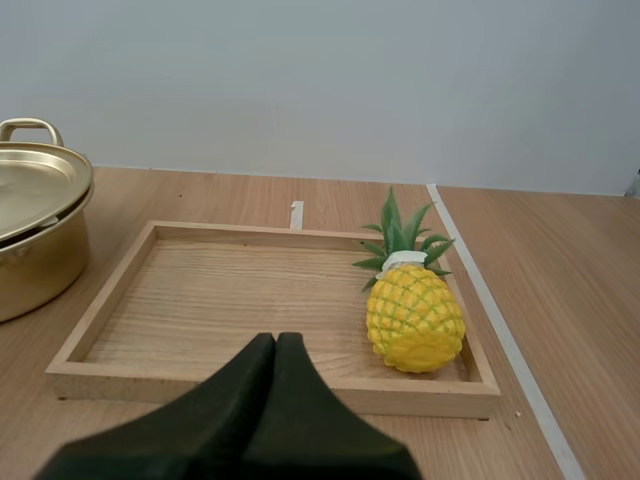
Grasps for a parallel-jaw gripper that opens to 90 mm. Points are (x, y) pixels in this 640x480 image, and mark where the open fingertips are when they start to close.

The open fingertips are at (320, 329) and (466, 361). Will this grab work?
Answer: No

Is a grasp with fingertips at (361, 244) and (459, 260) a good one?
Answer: Yes

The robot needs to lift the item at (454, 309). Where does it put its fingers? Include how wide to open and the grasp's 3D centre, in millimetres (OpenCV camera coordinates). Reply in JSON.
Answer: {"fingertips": [[366, 279], [454, 280]], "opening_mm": 64, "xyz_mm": [63, 26, 274]}

